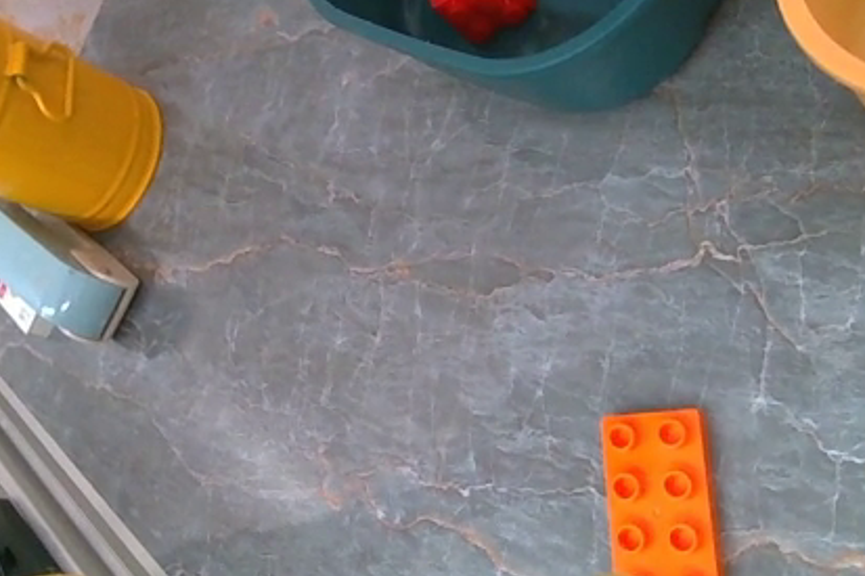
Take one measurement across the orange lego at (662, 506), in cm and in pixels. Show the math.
Actual span ≈ 3.2 cm
Edge pixels: (607, 511), (712, 502)
Span in the image = sqrt((712 - 607)^2 + (511 - 502)^2) = 105 px
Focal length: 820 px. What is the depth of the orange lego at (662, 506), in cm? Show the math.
Distance = focal length * actual span / span in the image = 820 * 3.2 / 105 = 25.0 cm
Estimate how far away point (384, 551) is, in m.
0.326
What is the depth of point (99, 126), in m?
0.444
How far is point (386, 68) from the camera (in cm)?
38.2
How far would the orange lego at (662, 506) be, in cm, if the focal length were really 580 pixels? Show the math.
Distance = focal length * actual span / span in the image = 580 * 3.2 / 105 = 17.7 cm
